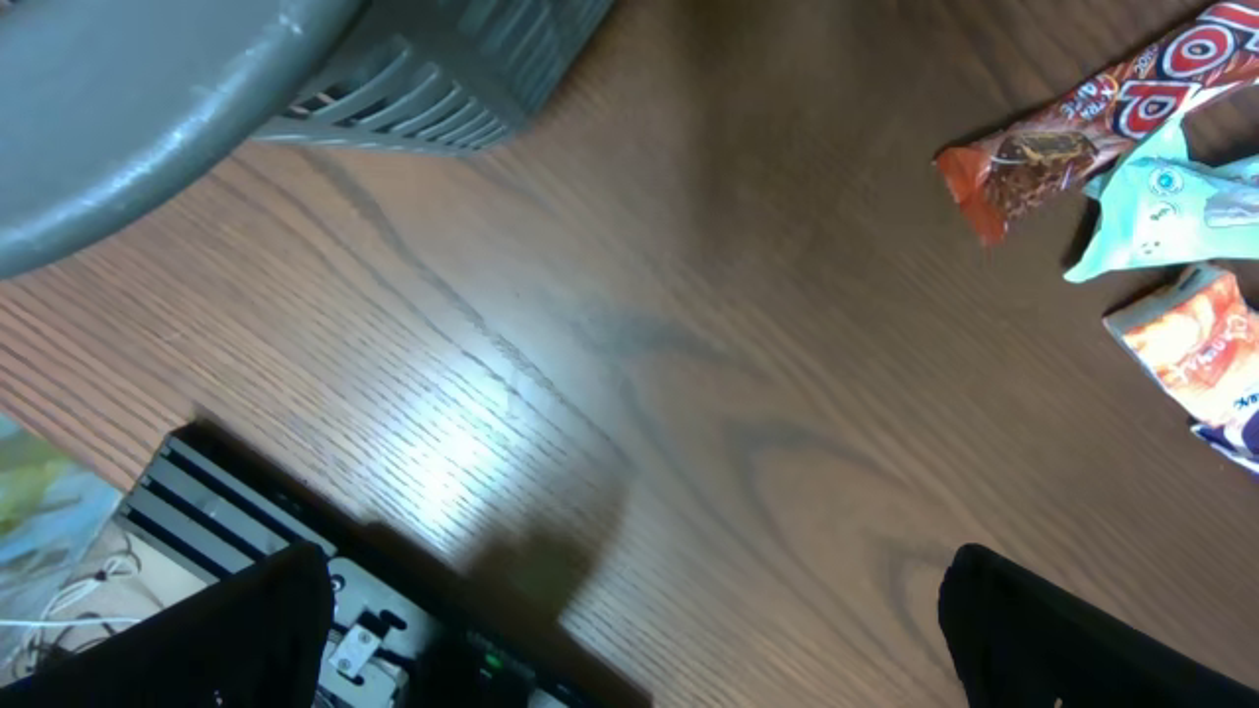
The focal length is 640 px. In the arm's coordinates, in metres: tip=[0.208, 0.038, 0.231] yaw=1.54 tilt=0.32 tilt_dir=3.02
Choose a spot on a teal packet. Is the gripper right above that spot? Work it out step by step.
Teal packet: at (1177, 203)
Going straight down, the gripper lands at: (618, 357)
Gap right in the image ≈ 0.251 m
Gap up in the image ≈ 0.080 m
Image right, in the arm's axes = (cos(yaw), sin(yaw)) = (cos(1.54), sin(1.54)) = (0.031, 1.000)
Image up, in the arm's axes = (-sin(yaw), cos(yaw)) = (-1.000, 0.031)
Move = gap right × image right + gap up × image up = 0.251 × (0.031, 1.000) + 0.080 × (-1.000, 0.031) = (-0.072, 0.253) m
Target = tip + move = (0.208, 0.038) + (-0.072, 0.253) = (0.136, 0.291) m
Distance to move = √((-0.072)² + 0.253²) = 0.263 m
Lined up (within 0.02 m)? 0.263 ≥ 0.02, so no
